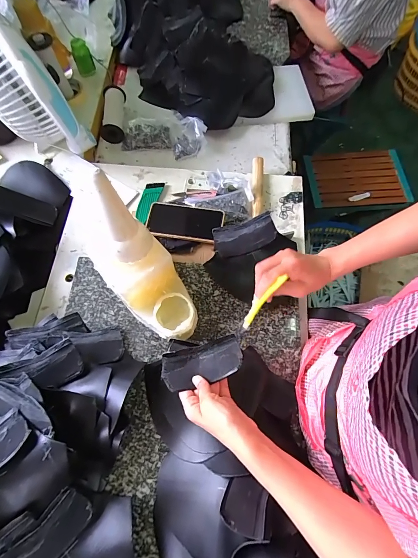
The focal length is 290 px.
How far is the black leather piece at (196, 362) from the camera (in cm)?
45.0
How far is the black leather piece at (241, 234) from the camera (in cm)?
58.3
